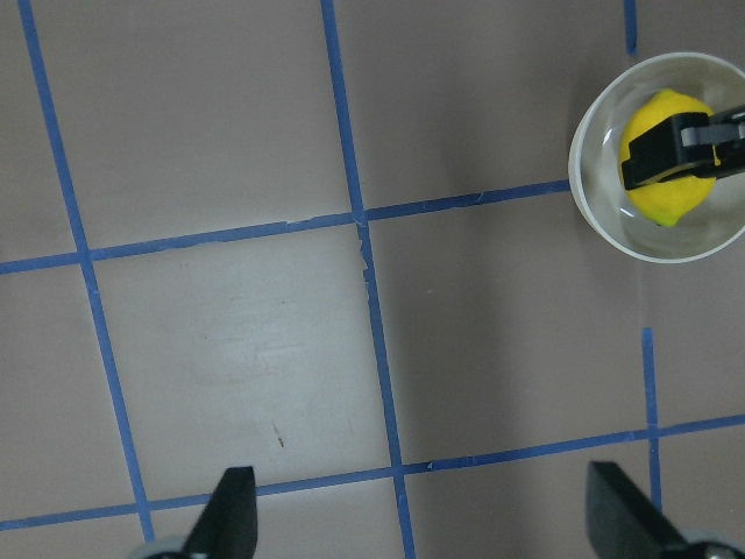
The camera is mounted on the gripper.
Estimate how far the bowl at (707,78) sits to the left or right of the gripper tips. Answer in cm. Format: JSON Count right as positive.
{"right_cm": 23.2}
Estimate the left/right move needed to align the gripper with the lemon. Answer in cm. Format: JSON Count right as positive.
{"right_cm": 20.2}
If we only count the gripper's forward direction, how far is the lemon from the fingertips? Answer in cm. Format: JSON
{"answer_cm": 25.8}
